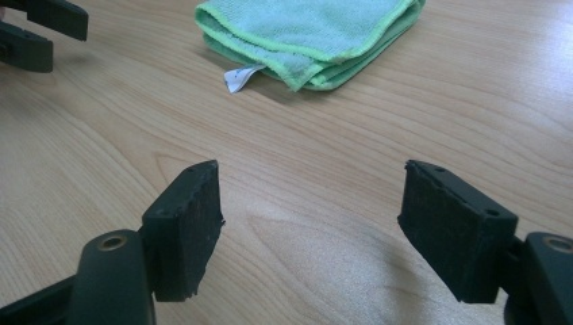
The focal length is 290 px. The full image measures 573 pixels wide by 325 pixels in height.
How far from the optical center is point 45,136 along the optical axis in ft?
0.629

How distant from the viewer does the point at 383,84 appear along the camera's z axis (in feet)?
0.591

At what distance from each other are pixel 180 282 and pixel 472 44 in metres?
0.223

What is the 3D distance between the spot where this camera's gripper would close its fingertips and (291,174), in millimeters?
35

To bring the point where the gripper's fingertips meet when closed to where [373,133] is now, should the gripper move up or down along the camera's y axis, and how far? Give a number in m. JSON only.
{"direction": "up", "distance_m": 0.024}

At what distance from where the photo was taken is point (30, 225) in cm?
14.7

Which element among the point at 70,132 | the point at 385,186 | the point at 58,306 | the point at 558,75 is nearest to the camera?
the point at 58,306

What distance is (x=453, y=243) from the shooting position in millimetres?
73

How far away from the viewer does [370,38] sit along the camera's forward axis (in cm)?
18.3

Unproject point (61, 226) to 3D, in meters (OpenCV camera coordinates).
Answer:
(-0.111, 0.031, 0.144)

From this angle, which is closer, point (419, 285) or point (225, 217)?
point (419, 285)

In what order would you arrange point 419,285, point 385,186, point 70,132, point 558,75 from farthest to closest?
point 70,132 > point 558,75 > point 385,186 > point 419,285

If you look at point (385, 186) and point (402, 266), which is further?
point (385, 186)

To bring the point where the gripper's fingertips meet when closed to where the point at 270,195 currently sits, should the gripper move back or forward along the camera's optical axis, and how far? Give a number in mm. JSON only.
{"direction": "forward", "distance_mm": 27}

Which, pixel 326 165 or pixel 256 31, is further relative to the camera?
pixel 256 31

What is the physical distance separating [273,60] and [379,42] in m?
0.071

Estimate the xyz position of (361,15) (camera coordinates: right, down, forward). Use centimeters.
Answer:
(5.1, -9.8, 19.4)

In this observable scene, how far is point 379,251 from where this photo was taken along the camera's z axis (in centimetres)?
11.7

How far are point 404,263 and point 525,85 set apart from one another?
0.131 metres

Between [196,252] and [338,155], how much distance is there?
94 millimetres

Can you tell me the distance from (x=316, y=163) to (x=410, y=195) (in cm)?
6.2

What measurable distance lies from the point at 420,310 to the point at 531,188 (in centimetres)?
7.4

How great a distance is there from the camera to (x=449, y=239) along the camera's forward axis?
0.244 ft

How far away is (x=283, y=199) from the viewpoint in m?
0.138

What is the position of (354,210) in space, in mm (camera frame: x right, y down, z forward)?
(31, 21, 129)

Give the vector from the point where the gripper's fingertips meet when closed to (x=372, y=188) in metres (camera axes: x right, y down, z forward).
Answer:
(0.031, 0.004, 0.023)

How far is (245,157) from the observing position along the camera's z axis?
0.516 ft
